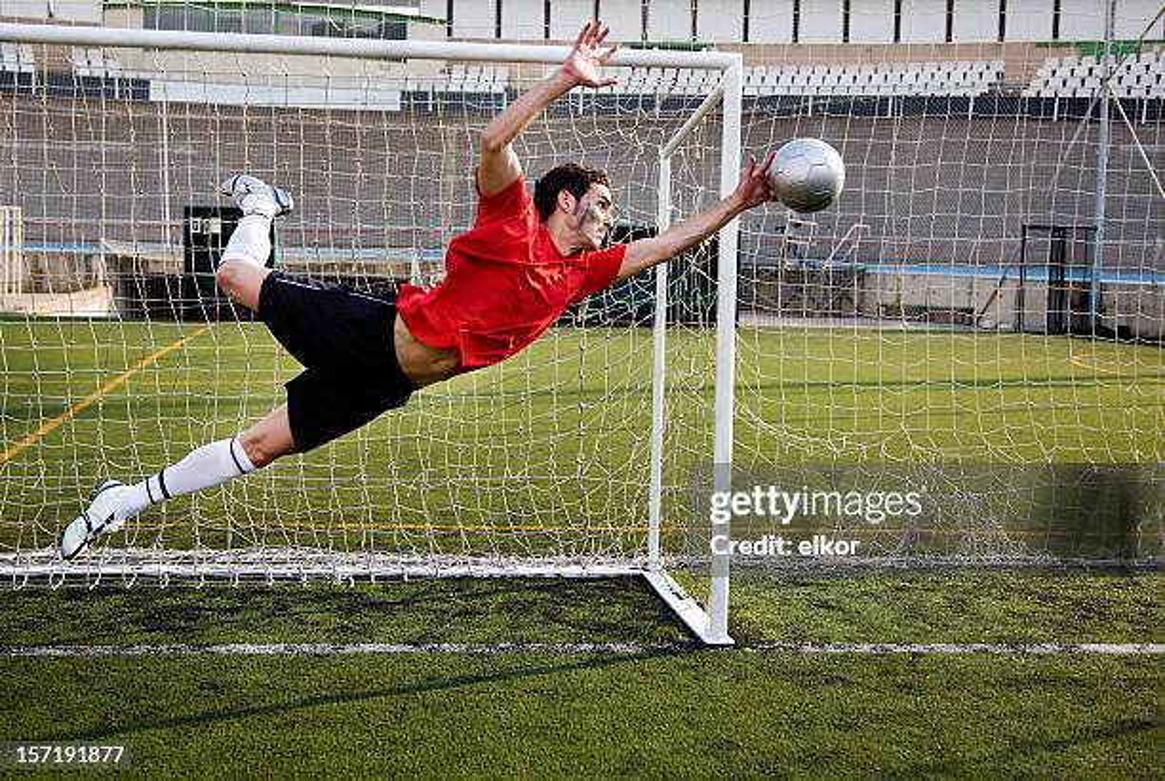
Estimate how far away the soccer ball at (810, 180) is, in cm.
452.0
